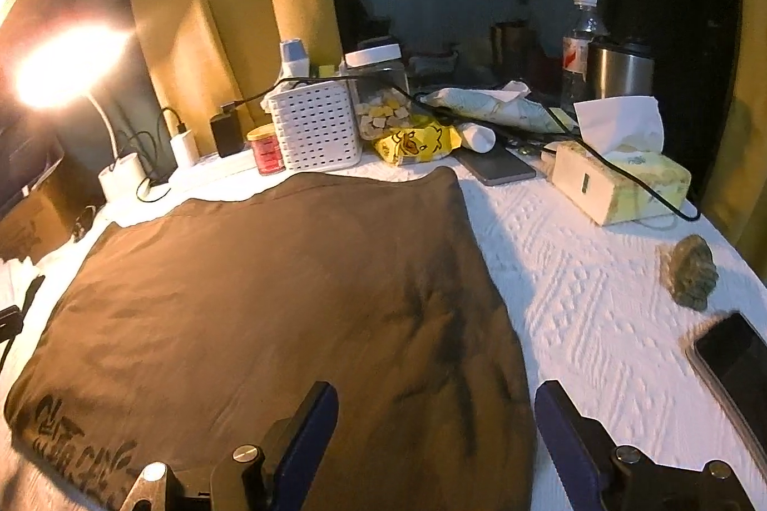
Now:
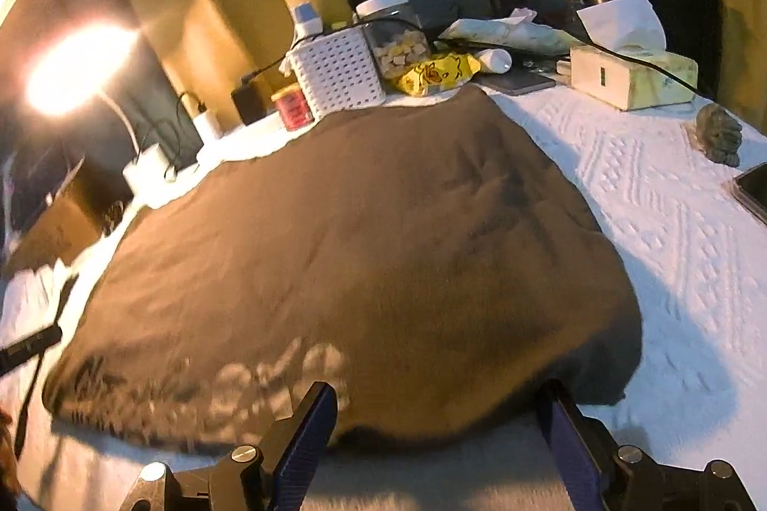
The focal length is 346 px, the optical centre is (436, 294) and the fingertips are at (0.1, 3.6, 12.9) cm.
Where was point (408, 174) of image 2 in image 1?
[356, 286]
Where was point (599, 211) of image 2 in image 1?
[536, 374]
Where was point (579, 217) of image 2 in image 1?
[511, 383]
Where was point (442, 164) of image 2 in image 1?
[390, 287]
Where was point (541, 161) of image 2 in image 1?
[490, 300]
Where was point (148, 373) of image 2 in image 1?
[104, 434]
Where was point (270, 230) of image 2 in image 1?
[222, 308]
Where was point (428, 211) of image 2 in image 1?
[365, 349]
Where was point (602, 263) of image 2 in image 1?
[513, 457]
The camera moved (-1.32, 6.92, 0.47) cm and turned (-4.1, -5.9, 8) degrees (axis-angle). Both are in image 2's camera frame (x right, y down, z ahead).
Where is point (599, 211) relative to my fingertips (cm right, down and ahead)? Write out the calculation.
Match in image 1: (536, 374)
Lens distortion: too large to triangulate
Depth by eye ≈ 17.8 cm
Right of the camera ≈ 9.4 cm
Down from the camera ≈ -4.7 cm
From the fingertips = (right, down, depth) − fingertips = (9.4, -4.7, 17.8) − (0.1, 3.6, 12.9) = (9.3, -8.3, 4.9) cm
Would the fingertips close on that exact spot? no
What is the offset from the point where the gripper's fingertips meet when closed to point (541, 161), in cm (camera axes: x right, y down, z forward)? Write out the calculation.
Match in image 1: (490, 300)
Lens distortion: too large to triangulate
Depth by eye ≈ 20.6 cm
Right of the camera ≈ 6.9 cm
Down from the camera ≈ -8.6 cm
From the fingertips = (right, down, depth) − fingertips = (6.9, -8.6, 20.6) − (0.1, 3.6, 12.9) = (6.8, -12.2, 7.7) cm
Would the fingertips close on that exact spot? no
